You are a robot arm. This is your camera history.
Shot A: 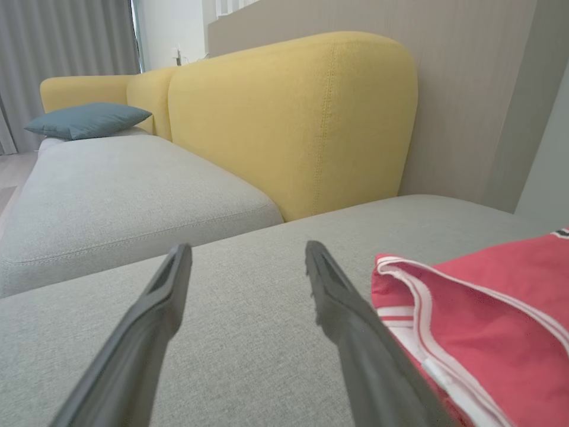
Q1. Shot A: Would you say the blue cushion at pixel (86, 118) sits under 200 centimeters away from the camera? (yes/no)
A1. Yes

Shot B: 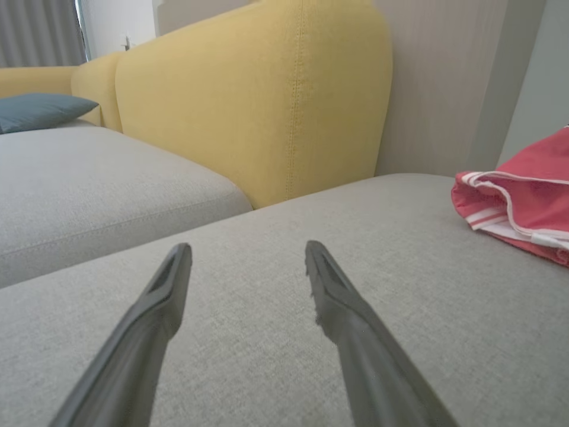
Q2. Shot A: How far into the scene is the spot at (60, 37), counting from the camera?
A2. Roughly 257.5 centimeters

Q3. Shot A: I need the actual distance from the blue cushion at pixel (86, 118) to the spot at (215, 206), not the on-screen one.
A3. Roughly 118.8 centimeters

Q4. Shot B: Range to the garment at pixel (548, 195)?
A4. Roughly 30.2 centimeters

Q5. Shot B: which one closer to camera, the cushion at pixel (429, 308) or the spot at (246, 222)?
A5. The cushion at pixel (429, 308)

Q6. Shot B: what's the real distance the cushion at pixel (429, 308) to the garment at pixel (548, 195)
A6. Roughly 20.9 centimeters

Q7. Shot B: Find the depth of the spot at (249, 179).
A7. Roughly 60.9 centimeters

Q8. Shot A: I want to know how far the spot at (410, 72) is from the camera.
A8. Roughly 67.0 centimeters

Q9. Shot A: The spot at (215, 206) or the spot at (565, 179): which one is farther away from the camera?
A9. The spot at (565, 179)

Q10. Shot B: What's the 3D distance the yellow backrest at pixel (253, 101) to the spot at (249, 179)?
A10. Roughly 15.2 centimeters

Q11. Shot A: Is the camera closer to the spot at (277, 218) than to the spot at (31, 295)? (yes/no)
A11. No

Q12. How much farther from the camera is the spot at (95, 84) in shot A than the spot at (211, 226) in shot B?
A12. 187.1 centimeters

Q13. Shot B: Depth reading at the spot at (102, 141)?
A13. Roughly 81.8 centimeters

